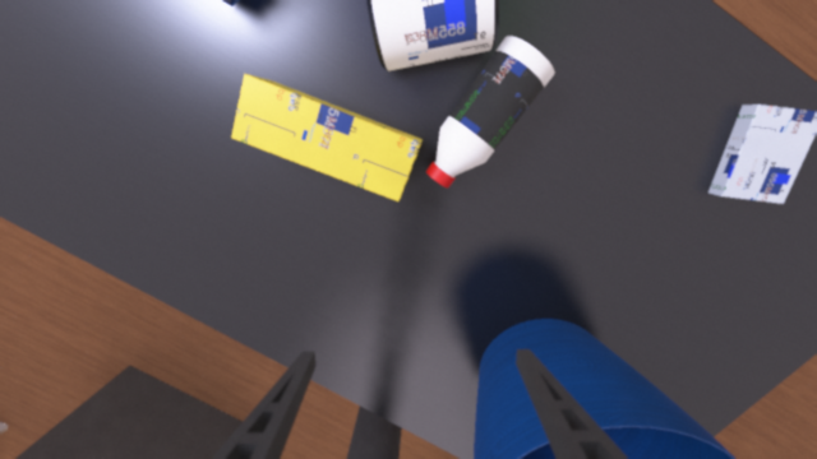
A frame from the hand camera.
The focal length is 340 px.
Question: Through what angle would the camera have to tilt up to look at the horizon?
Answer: 72 degrees

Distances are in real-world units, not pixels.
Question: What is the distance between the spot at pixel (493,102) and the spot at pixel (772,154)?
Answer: 0.30 m

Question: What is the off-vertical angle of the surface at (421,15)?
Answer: 81 degrees

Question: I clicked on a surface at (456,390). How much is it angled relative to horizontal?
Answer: 0 degrees

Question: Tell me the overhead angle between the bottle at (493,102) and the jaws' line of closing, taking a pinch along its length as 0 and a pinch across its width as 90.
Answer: 53 degrees

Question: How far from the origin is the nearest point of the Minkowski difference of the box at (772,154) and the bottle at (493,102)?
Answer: 0.21 m

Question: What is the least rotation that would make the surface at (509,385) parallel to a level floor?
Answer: 81 degrees

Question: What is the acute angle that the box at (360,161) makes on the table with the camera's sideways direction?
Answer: 21 degrees

